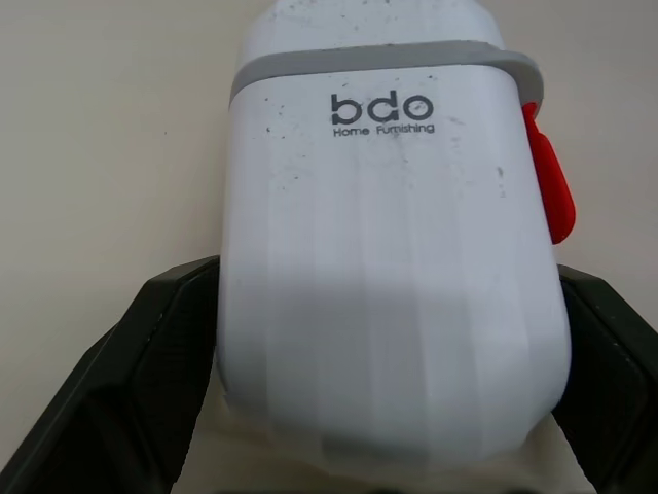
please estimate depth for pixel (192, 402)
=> Looks like 7.5 centimeters.
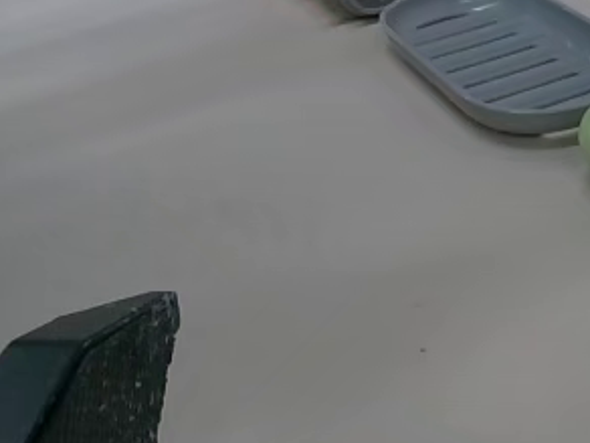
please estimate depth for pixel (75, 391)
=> Looks like 7.3 centimeters.
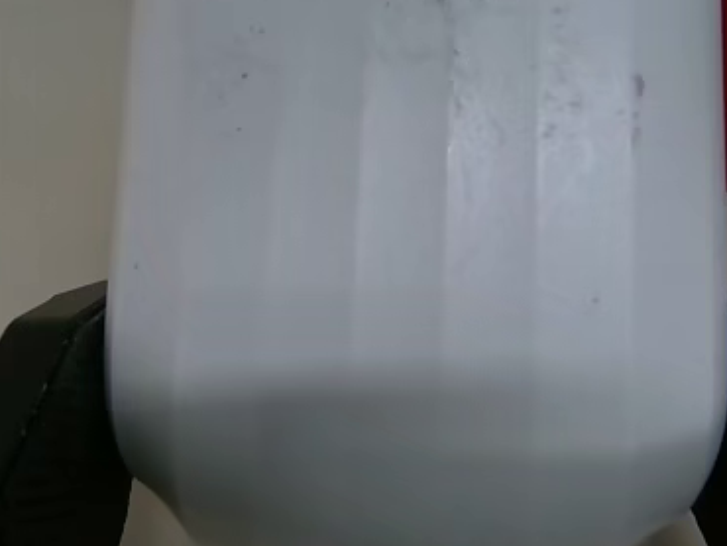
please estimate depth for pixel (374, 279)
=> Looks like 6.7 centimeters.
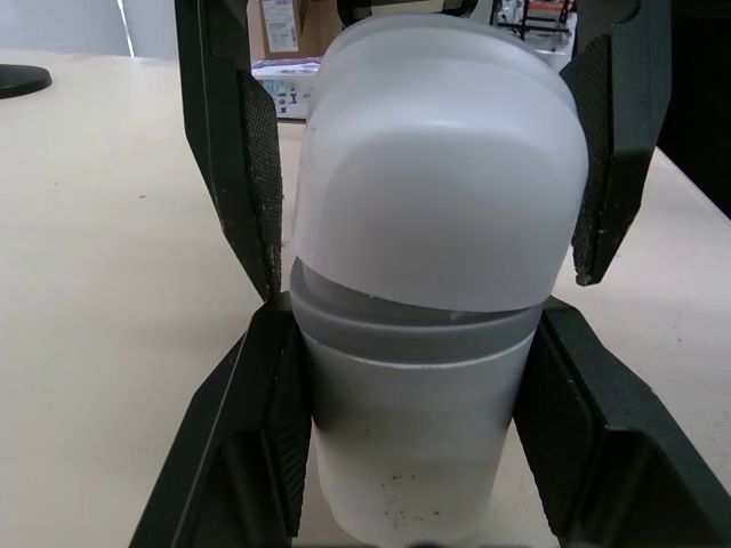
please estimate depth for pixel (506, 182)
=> Looks like 5.8 centimeters.
